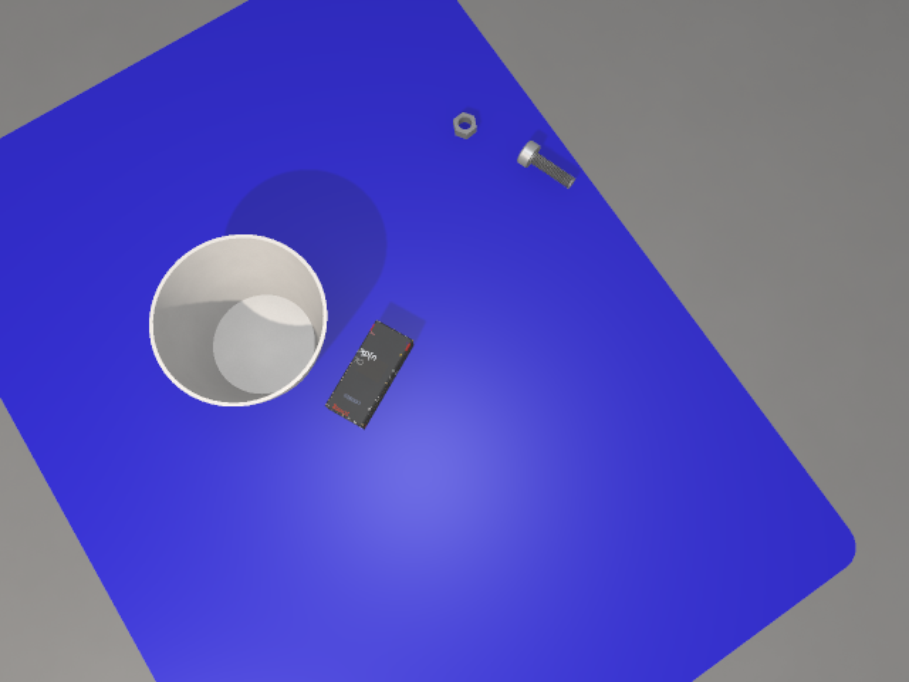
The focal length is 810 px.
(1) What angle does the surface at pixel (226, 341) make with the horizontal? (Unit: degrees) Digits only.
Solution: 0
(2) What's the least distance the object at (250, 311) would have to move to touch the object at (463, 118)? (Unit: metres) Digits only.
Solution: 0.134
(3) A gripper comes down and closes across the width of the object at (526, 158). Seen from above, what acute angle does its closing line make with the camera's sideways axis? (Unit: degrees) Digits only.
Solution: 56
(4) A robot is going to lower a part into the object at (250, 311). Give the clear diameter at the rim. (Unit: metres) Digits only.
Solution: 0.084
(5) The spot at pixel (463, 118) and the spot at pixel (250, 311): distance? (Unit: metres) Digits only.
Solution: 0.172
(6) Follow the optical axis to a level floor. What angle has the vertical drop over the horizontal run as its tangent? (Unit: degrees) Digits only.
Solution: 77
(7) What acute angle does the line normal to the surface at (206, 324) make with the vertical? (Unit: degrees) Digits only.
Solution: 76
